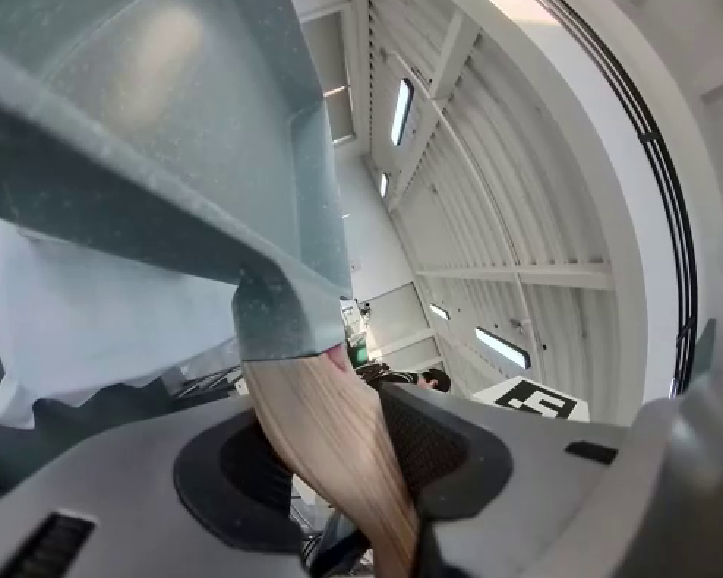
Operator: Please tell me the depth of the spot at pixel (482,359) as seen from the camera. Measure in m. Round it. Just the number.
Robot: 3.97
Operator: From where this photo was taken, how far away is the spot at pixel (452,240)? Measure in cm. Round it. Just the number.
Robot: 340
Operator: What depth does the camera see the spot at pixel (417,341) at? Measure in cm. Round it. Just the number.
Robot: 529
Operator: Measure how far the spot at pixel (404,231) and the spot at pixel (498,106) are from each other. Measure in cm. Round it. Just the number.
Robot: 373
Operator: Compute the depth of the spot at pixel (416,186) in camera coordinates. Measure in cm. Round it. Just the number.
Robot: 383
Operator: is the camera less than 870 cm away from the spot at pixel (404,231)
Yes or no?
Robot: Yes.
